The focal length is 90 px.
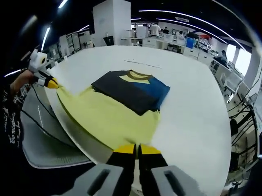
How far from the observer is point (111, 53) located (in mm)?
784

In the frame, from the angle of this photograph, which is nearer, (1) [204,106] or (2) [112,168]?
(2) [112,168]

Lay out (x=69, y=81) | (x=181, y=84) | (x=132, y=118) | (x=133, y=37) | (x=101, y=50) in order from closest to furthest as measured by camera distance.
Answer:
(x=132, y=118) < (x=181, y=84) < (x=69, y=81) < (x=101, y=50) < (x=133, y=37)

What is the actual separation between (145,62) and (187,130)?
0.516 m

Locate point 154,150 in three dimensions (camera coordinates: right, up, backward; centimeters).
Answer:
(2.3, -5.5, -9.0)

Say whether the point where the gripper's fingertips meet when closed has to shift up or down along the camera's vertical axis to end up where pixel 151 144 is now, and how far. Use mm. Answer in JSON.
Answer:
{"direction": "down", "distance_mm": 51}

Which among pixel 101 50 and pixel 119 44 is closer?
pixel 101 50

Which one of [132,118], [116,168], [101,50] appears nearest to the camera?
[116,168]

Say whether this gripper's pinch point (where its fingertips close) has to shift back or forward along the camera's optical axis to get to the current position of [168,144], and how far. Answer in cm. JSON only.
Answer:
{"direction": "forward", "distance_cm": 7.4}

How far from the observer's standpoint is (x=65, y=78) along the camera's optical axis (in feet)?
1.600

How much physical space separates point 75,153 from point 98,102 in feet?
0.672

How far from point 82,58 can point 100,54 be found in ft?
0.847

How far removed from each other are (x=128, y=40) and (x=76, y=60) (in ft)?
6.421

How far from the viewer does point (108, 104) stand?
29.7 centimetres

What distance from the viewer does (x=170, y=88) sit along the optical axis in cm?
35.1

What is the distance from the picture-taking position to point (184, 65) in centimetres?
55.9

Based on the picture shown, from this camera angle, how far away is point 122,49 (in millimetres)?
887

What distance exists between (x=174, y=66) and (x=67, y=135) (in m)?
0.710

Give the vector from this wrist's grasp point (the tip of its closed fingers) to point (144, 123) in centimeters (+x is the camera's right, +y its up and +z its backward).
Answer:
(1.6, -0.2, -12.0)

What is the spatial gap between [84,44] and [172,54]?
588.9 centimetres

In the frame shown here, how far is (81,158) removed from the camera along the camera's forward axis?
0.160m

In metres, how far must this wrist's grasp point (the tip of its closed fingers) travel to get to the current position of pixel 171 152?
0.125

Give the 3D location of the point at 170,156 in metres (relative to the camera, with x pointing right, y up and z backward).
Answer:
(0.092, -0.137, -0.179)

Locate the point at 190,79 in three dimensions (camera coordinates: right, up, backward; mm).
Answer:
(330, 151, -426)

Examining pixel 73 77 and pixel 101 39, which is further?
pixel 101 39

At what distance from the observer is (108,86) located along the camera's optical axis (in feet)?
1.170

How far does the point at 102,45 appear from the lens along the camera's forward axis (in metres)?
2.115
